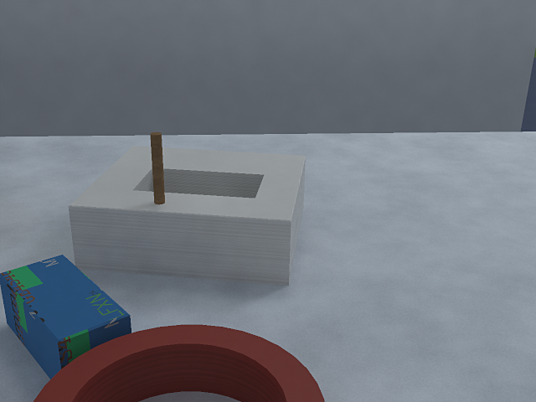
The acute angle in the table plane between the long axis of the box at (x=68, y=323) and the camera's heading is 40°.
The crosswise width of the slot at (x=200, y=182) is 3.8 centimetres.
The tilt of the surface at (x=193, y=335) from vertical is 90°.
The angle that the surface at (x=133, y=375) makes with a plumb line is 0°.
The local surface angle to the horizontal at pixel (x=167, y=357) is 90°.
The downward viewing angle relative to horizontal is 23°.
